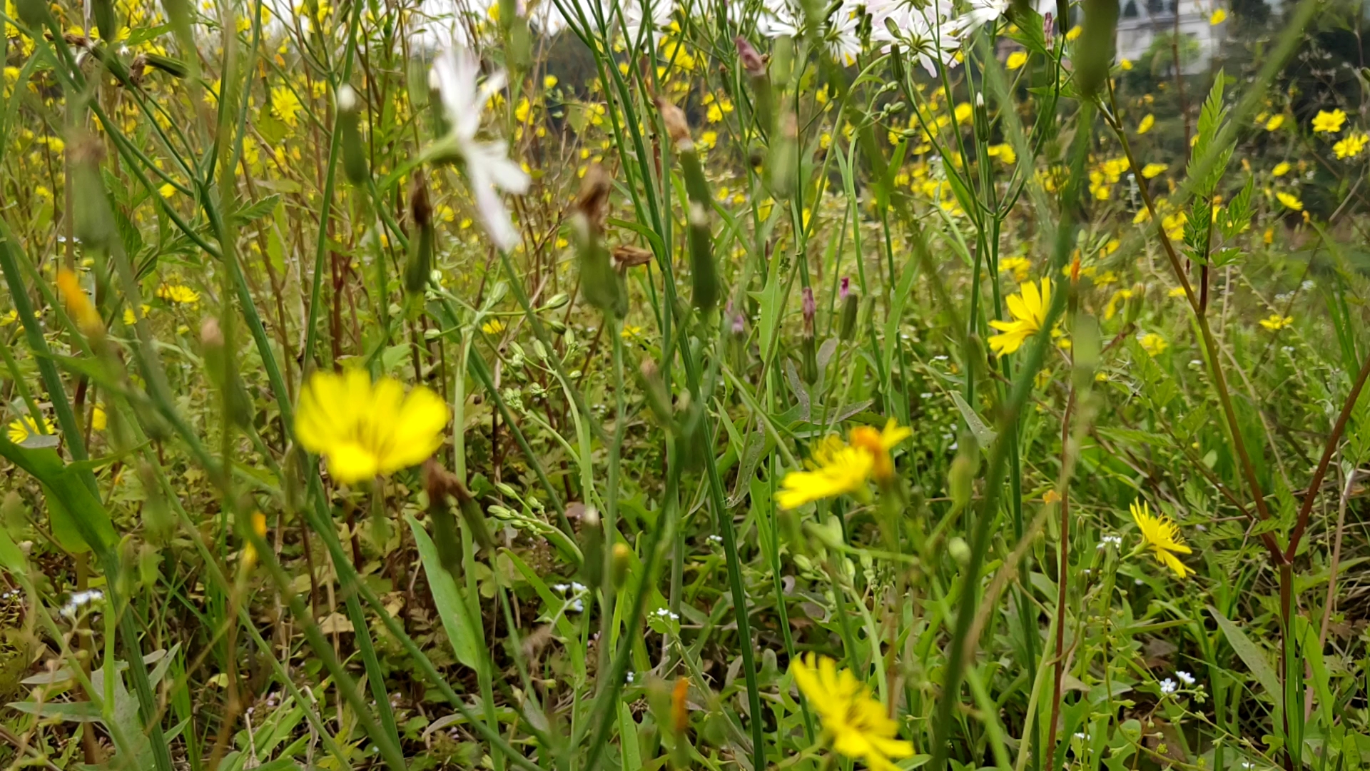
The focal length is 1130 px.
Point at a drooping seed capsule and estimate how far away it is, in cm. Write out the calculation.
Pixel: (419, 239)
Opposite edges: (415, 294), (422, 175)
Apparent size = √((422 − 415)² + (294 − 175)²) = 119 px
Real size ≈ 1.9 cm
Depth = focal length × real size / apparent size = 1130 × 1.9 / 119 = 18.0 cm
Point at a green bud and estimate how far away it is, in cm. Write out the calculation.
Pixel: (352, 136)
Opposite edges: (345, 84), (358, 184)
Apparent size = √((358 − 345)² + (184 − 84)²) = 101 px
Real size ≈ 1.6 cm
Depth = focal length × real size / apparent size = 1130 × 1.6 / 101 = 17.9 cm
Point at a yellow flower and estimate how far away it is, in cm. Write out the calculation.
Pixel: (369, 424)
Opposite edges: (295, 416), (442, 431)
Apparent size = √((442 − 295)² + (431 − 416)²) = 148 px
Real size ≈ 1.8 cm
Depth = focal length × real size / apparent size = 1130 × 1.8 / 148 = 13.7 cm
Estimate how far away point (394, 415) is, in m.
0.14
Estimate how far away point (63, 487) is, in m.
0.20
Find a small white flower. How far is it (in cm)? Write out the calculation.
Pixel: (476, 151)
Opposite edges: (451, 47), (511, 247)
Apparent size = √((511 − 451)² + (247 − 47)²) = 209 px
Real size ≈ 2.9 cm
Depth = focal length × real size / apparent size = 1130 × 2.9 / 209 = 15.7 cm
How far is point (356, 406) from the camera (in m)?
0.14
